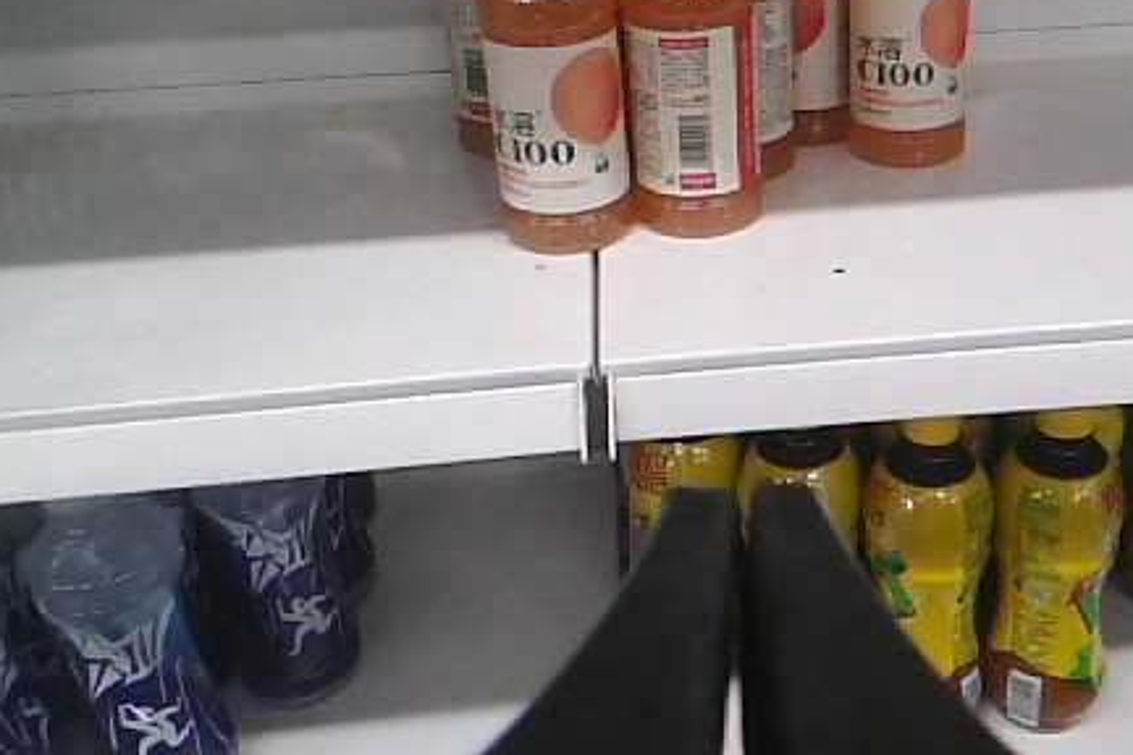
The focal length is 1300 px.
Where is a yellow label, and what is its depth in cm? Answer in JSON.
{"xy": [1055, 522], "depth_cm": 66.4}
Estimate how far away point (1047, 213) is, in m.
0.65
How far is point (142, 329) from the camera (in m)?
0.57
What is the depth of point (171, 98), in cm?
80.5
